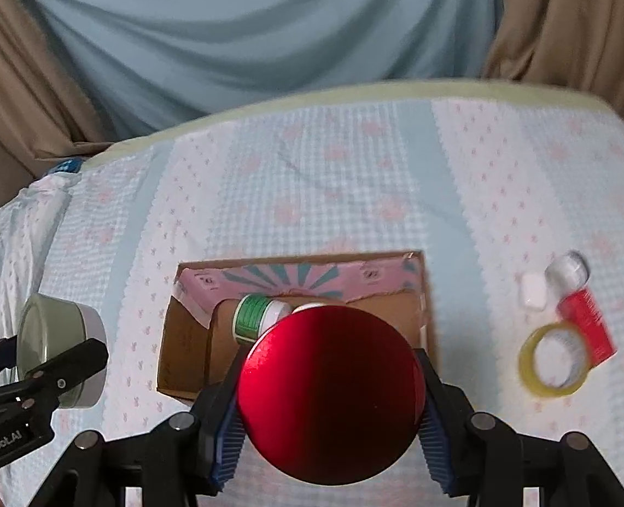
Q: How far does the bed @ [493, 182] lie from the point of view of this shot?
A: 19.2 in
Q: How far does the surface at [380, 153] lie from the point of view of this shot?
A: 22.4 in
Q: How far does the surface at [205, 158] lie from the point of view of this shot?
A: 26.9 in
Q: How far does the surface at [431, 238] lie from the point of view of this shot?
A: 18.4 in
Q: How far does the surface at [196, 457] lie from the point of view of this shot?
A: 3.0 in
Q: How far does the surface at [464, 504] lie from the point of view of this shot?
A: 11.1 in
Q: Is the surface at [119, 121] set back farther from the camera than the surface at [337, 419]? Answer yes or no.
A: yes
